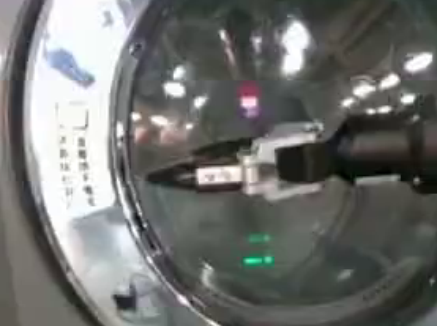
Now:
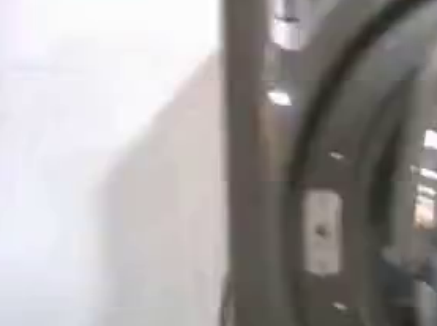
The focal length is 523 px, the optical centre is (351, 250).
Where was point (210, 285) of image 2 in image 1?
hidden
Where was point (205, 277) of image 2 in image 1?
hidden
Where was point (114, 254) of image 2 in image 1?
out of view
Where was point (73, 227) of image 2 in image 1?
out of view
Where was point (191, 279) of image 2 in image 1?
hidden
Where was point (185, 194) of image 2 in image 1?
out of view
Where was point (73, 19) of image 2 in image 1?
out of view
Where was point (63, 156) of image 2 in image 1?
out of view
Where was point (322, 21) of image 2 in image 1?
out of view
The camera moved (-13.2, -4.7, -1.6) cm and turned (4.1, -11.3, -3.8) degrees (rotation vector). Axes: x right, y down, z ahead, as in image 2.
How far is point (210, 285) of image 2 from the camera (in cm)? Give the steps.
Same point in image 1: hidden, so can't triangulate
Estimated depth ≈ 118.2 cm
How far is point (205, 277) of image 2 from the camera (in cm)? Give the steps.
Same point in image 1: hidden, so can't triangulate
Estimated depth ≈ 117.4 cm
